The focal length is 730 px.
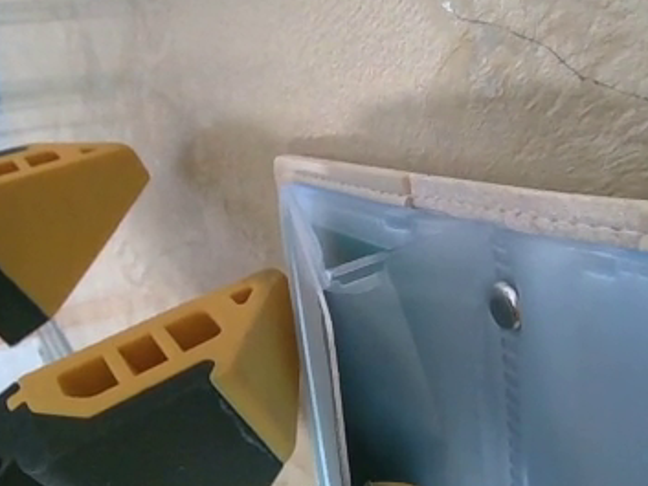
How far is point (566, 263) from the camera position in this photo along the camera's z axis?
3.76 inches

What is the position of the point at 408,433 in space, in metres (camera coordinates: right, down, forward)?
(0.016, 0.035, 0.132)

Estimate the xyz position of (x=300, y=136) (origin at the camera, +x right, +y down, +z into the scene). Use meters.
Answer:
(-0.005, -0.023, 0.160)

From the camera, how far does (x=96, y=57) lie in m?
0.300

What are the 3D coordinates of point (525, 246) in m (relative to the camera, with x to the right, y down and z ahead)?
(0.028, 0.001, 0.101)

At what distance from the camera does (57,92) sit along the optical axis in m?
0.385

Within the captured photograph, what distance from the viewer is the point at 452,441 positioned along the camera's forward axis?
4.91 inches

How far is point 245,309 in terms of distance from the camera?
6.19 inches

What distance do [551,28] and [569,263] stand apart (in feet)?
0.101

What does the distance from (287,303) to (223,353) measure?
0.027 m

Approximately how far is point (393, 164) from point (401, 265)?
0.019 metres

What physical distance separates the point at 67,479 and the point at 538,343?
0.085 m

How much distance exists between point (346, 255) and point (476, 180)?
3.7 cm

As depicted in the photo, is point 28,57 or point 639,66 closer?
point 639,66

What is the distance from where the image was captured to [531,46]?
0.098m

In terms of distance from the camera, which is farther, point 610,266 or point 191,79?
point 191,79

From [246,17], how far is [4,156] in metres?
0.111

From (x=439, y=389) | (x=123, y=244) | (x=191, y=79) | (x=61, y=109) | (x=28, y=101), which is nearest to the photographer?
(x=439, y=389)

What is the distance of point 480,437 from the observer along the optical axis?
0.118 metres

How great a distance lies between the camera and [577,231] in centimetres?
9.4

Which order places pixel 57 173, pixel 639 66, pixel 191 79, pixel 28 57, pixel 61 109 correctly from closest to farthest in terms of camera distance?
pixel 639 66 < pixel 191 79 < pixel 57 173 < pixel 61 109 < pixel 28 57

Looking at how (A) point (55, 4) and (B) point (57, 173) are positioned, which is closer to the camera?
(B) point (57, 173)

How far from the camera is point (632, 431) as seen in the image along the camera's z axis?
0.299 ft
